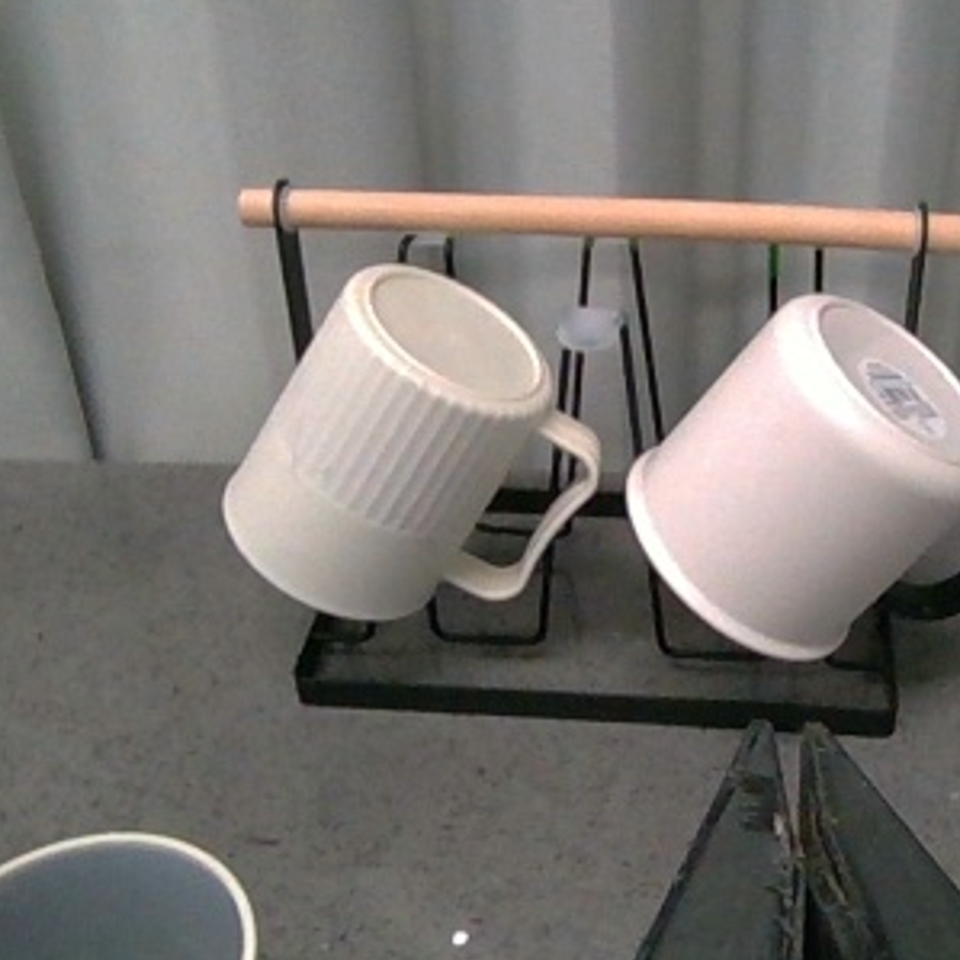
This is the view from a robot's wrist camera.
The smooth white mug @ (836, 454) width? roughly 115 millimetres
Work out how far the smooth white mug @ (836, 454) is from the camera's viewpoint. 376 millimetres or so.
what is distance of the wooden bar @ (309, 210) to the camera It's 442 millimetres away.
